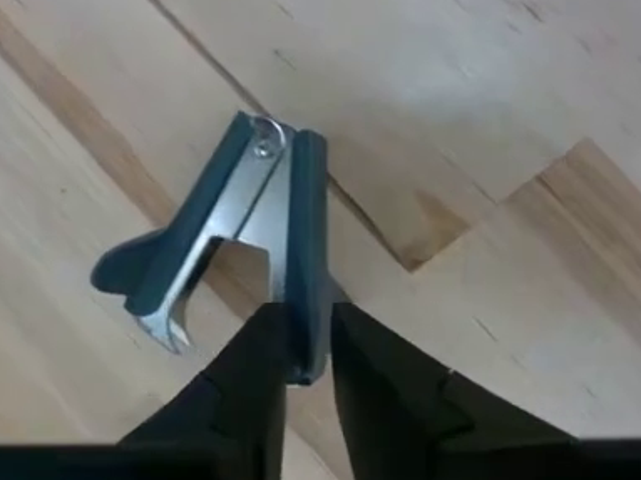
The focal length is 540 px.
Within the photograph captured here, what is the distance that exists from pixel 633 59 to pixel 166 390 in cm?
13.9

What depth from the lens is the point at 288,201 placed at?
0.10 metres

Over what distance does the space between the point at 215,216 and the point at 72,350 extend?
98 mm

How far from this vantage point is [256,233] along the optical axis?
10.1 centimetres

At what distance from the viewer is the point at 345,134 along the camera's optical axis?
0.389ft

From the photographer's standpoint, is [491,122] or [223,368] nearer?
[223,368]

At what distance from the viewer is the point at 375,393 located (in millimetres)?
81

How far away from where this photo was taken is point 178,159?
134mm

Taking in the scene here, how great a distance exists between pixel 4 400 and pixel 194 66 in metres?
0.15

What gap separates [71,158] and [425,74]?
9.6 cm

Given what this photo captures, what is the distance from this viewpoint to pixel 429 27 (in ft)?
0.35

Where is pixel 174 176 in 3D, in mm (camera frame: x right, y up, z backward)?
(-37, 16, -136)

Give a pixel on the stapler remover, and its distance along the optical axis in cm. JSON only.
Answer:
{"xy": [221, 233], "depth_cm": 10.1}

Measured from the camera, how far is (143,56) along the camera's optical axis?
0.13 m

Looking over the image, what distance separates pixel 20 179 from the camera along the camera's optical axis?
0.15m

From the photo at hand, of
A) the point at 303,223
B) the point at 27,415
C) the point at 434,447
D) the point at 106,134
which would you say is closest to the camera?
the point at 434,447

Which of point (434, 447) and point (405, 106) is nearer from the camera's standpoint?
point (434, 447)

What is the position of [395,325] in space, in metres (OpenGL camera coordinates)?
(0.017, -0.020, -0.128)
